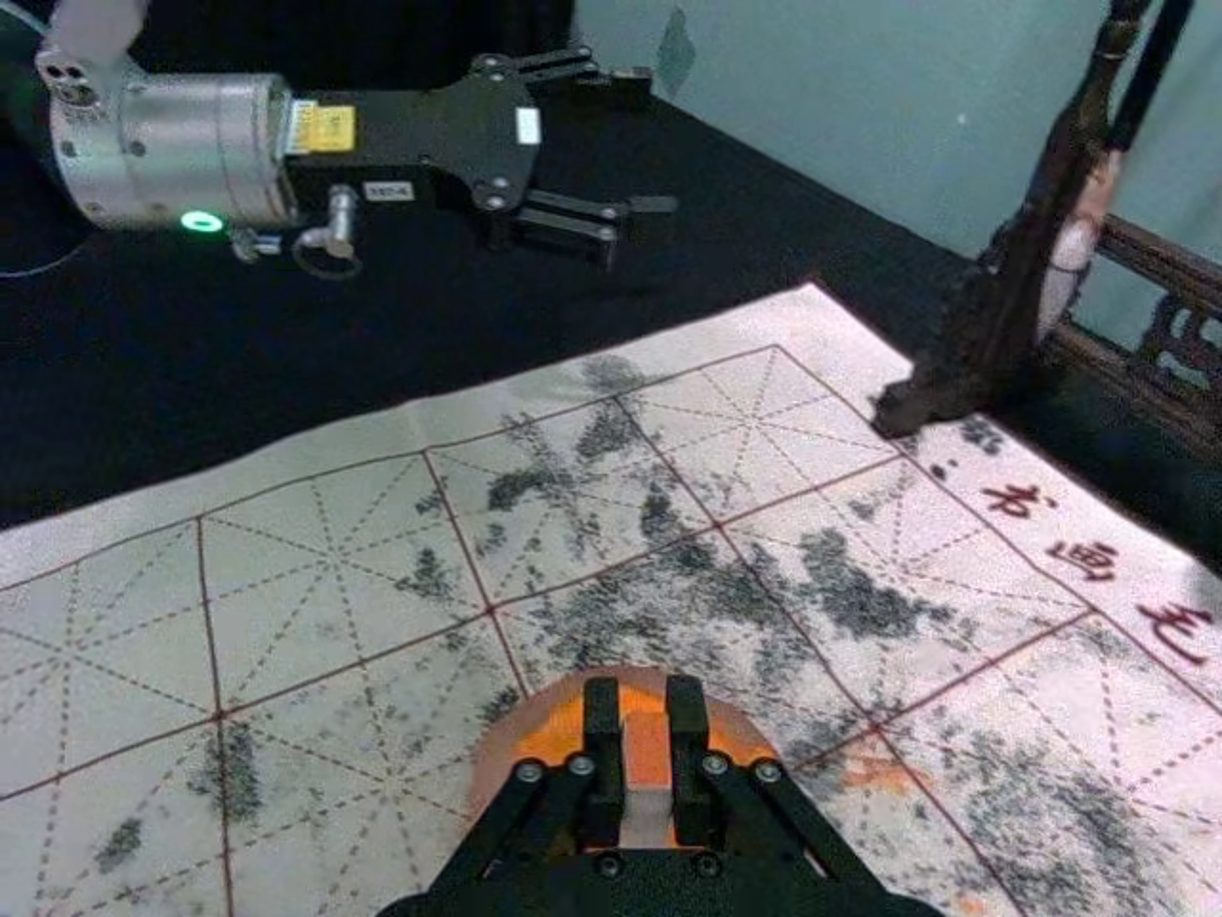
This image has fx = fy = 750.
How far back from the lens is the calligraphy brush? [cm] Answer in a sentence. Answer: It's roughly 26.9 cm from the lens.
